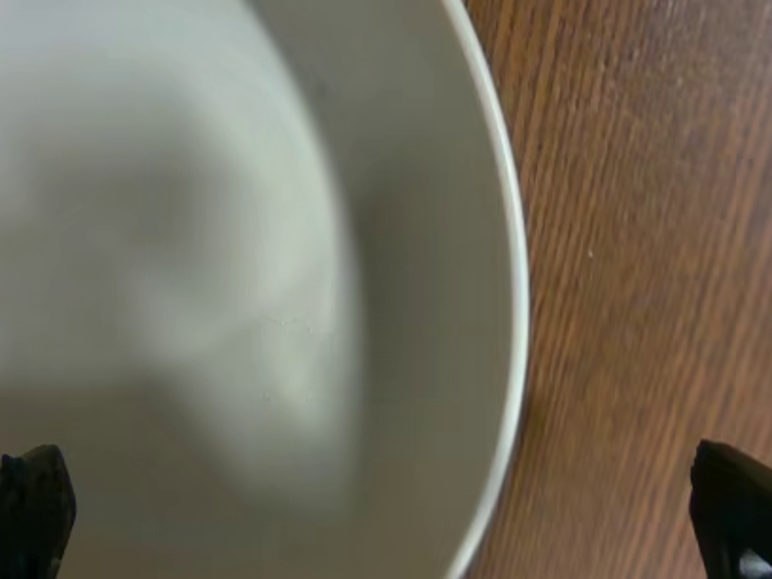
Q1. Determine how far the end effector tips are from the white bowl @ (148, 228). Measure in inches. Roughly is fine.
A1. 3

